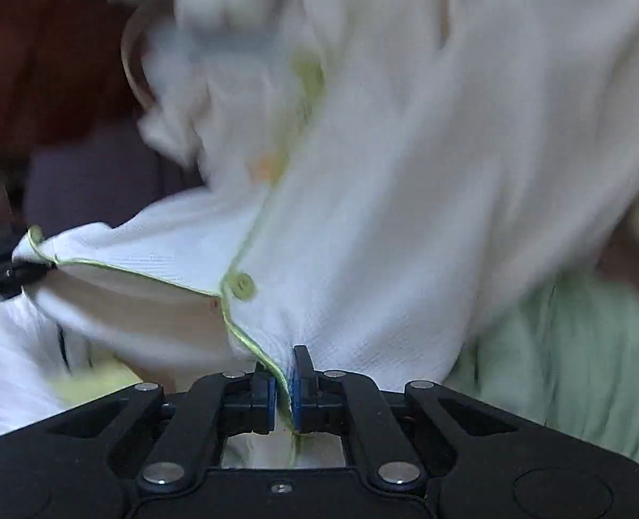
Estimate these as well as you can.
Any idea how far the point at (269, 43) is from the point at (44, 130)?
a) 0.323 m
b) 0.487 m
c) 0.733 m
b
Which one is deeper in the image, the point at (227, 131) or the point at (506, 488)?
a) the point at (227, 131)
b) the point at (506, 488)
a
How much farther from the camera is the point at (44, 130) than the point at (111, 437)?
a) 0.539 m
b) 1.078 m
a
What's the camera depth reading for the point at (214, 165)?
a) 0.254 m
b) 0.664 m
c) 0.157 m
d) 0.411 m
d
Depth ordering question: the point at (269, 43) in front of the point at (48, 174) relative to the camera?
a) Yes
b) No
a
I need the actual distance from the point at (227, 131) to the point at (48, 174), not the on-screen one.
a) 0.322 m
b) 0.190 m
a
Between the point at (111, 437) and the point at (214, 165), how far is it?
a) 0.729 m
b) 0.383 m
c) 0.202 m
b
